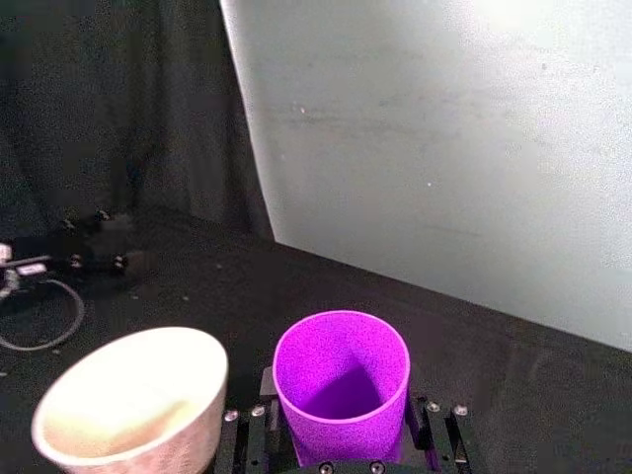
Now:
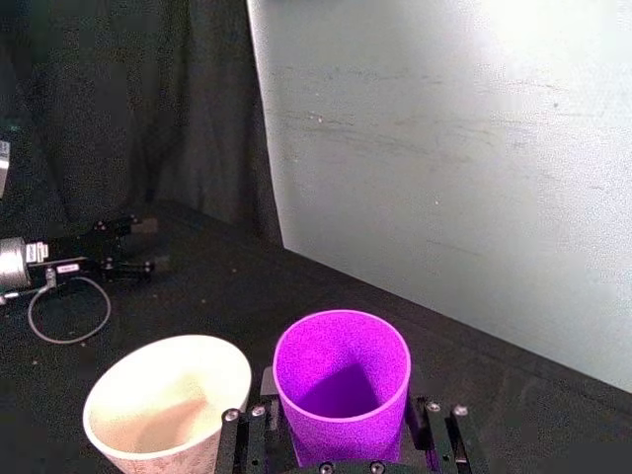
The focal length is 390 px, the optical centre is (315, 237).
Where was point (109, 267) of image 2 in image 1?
[76, 264]
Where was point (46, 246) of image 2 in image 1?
[7, 247]
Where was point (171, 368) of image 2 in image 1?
[143, 365]
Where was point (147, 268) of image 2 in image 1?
[119, 263]
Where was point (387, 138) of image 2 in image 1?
[372, 122]
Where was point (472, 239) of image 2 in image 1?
[469, 218]
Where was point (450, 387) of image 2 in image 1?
[454, 367]
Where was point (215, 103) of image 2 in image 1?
[195, 101]
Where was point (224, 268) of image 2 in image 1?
[209, 264]
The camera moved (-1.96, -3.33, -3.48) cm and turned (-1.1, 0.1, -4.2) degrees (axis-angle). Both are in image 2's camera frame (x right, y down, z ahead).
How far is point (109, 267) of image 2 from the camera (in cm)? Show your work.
Match in image 1: (76, 264)
Lens distortion: small
Without the rotation = (76, 264) rotated by (1.1, -0.1, 4.2) degrees = (74, 239)
Disparity in x = 74 - 109 = -35 px
Pixels from centre = 74 - 315 = -241 px
Depth = (focal length * move right - pixels from centre * move ahead) / disparity = (390 * (-1.96) - (-241) * (-3.48)) / (-35) = (-764.4 - 838.68) / (-35) = -1603.08 / (-35) = 45.8 cm
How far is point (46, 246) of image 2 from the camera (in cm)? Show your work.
Match in image 1: (7, 247)
Lens distortion: small
Without the rotation = (7, 247) rotated by (1.1, -0.1, 4.2) degrees = (6, 217)
Disparity in x = 6 - 46 = -40 px
Pixels from centre = 6 - 315 = -309 px
Depth = (focal length * move right - pixels from centre * move ahead) / disparity = (390 * (-1.96) - (-309) * (-3.48)) / (-40) = (-764.4 - 1075.32) / (-40) = -1839.72 / (-40) = 46.0 cm
